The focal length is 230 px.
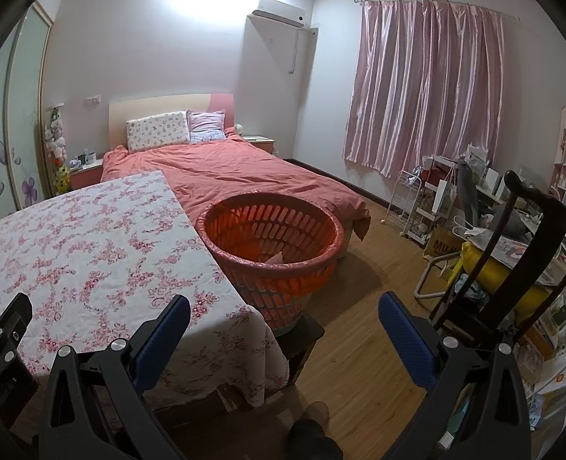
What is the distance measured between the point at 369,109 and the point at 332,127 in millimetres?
643

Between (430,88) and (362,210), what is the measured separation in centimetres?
155.7

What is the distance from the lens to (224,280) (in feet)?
0.867

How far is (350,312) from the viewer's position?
1112 mm

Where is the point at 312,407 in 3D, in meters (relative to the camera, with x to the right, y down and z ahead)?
(0.111, 0.678, 0.671)

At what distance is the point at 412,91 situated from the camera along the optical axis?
5.566 feet

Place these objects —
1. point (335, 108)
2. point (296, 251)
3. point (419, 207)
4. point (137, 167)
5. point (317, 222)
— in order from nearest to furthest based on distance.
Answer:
point (317, 222)
point (296, 251)
point (137, 167)
point (419, 207)
point (335, 108)

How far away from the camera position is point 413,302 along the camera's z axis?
118.1cm

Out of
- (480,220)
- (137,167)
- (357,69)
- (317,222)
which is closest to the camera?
(317,222)

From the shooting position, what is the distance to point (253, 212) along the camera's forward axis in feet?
1.758

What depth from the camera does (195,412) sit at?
55.9 centimetres

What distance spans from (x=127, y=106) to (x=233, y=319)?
8.156ft

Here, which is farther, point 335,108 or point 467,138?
point 335,108

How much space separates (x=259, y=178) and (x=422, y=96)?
182.5 cm

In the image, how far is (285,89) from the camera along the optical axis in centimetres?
274.3

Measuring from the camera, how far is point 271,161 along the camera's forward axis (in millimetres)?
1699

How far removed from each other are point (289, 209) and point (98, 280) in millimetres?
421

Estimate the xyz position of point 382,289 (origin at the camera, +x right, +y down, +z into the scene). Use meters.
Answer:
(0.609, 0.366, 1.272)

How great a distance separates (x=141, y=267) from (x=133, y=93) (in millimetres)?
2446

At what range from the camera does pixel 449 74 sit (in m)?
1.306

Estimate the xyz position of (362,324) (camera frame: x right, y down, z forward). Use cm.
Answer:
(40.2, 48.0, 104.6)

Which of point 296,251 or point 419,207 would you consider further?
point 419,207

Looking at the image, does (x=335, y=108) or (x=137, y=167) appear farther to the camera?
(x=335, y=108)
